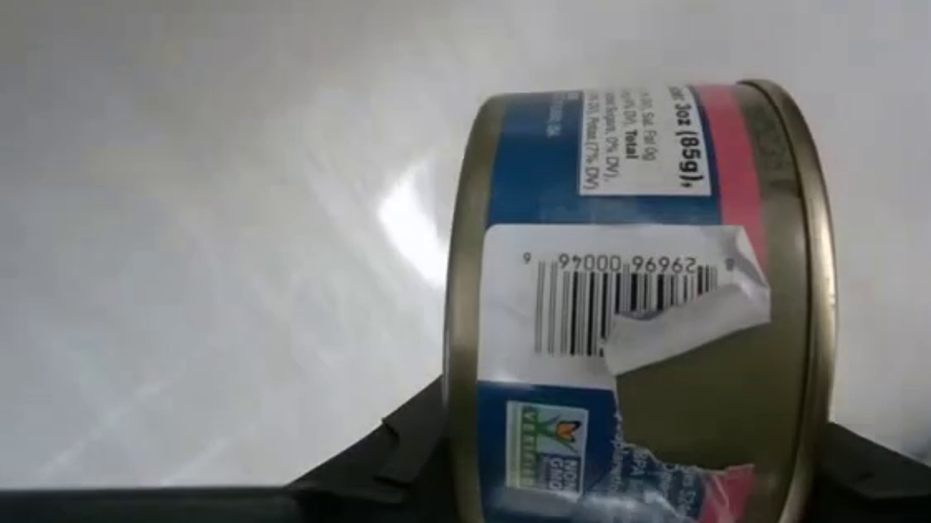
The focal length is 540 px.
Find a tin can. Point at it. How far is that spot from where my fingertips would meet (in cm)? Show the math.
Where the fingertips would meet: at (584, 384), depth ≈ 11.0 cm
Tin can: at (641, 464), depth ≈ 6.9 cm
Forward = object depth - fingertip depth = 6.9 - 11.0 = -4.1 cm
Right of the fingertips ≈ 0.4 cm
Down from the fingertips ≈ 0.3 cm
Total distance = sqrt(forward^2 + right^2 + down^2) = sqrt((-4.1)^2 + 0.4^2 + 0.3^2) = 4.1 cm
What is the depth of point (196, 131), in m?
0.219
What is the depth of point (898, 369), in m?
0.249
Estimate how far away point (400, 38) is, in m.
0.209
